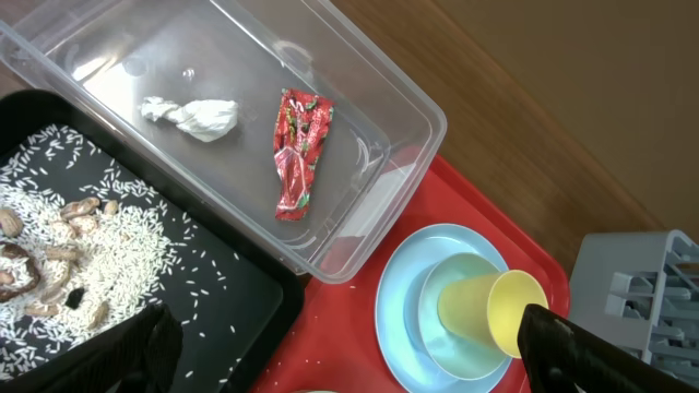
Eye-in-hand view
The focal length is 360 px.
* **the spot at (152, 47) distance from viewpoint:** 33.1 cm
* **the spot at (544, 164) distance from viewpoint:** 50.9 cm
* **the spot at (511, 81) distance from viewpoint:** 51.8 cm
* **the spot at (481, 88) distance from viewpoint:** 49.3 cm
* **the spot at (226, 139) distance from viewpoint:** 33.9 cm
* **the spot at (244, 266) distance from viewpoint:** 32.1 cm
